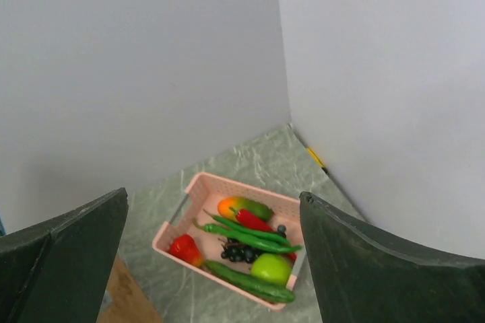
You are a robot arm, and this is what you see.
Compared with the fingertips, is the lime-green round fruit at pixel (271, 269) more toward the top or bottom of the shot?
bottom
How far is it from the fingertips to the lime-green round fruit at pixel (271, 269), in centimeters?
42.6 cm
